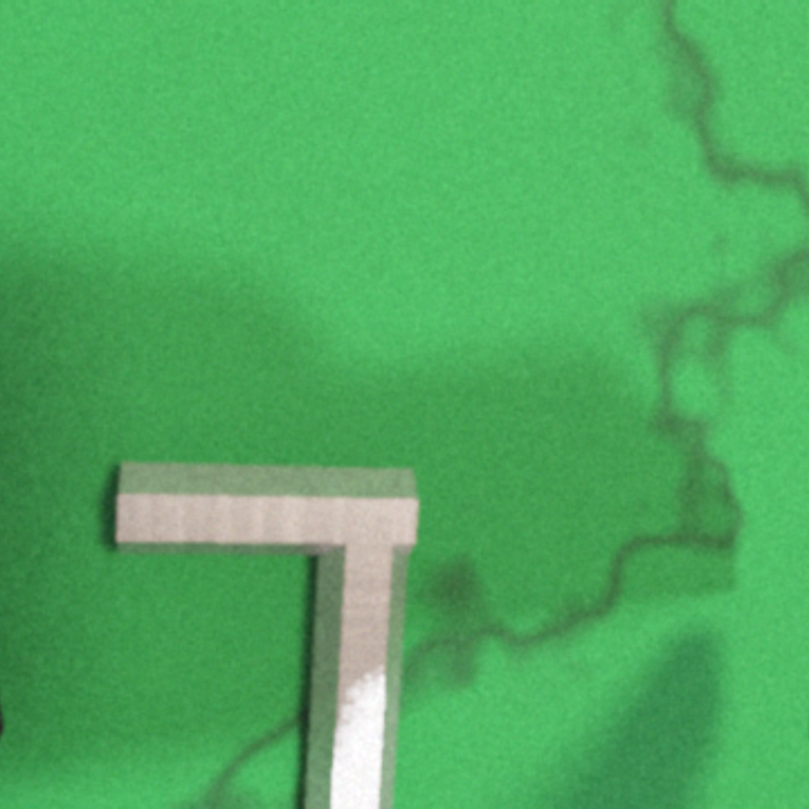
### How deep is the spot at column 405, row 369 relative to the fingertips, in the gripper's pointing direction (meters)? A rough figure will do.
Around 0.02 meters to go.

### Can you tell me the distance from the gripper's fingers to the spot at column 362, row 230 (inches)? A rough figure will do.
I estimate 2 inches.

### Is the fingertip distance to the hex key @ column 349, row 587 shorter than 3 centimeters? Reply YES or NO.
YES

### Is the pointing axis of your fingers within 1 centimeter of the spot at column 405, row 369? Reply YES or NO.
NO

